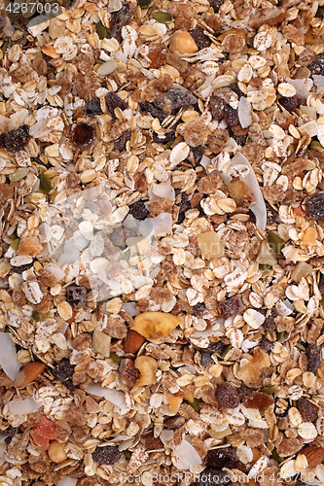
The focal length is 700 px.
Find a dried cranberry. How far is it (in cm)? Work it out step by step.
Pixel: (106, 455)
Opposite edges: (92, 455), (122, 454)
Apparent span = √((122 - 92)² + (455 - 454)²) = 30 px
Real span ≈ 1.5 cm
Depth = focal length · real span / apparent span = 700 · 1.5 / 30 = 35.0 cm
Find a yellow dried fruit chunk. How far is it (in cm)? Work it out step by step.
Pixel: (155, 324)
Opposite edges: (132, 328), (179, 322)
Apparent span = √((179 - 132)² + (328 - 322)²) = 47 px
Real span ≈ 2.4 cm
Depth = focal length · real span / apparent span = 700 · 2.4 / 47 = 35.7 cm
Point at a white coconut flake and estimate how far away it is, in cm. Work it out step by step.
Pixel: (255, 190)
Opposite edges: (239, 152), (265, 227)
Apparent span = √((265 - 239)² + (227 - 152)²) = 79 px
Real span ≈ 4.1 cm
Depth = focal length · real span / apparent span = 700 · 4.1 / 79 = 36.3 cm
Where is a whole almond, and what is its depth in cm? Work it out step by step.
Pixel: (28, 374)
Opposite edges: (15, 386), (43, 363)
Apparent span = √((43 - 15)² + (386 - 363)²) = 36 px
Real span ≈ 1.9 cm
Depth = focal length · real span / apparent span = 700 · 1.9 / 36 = 36.9 cm
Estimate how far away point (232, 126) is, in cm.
36.8
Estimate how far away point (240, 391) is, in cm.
36.6
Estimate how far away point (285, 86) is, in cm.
37.0
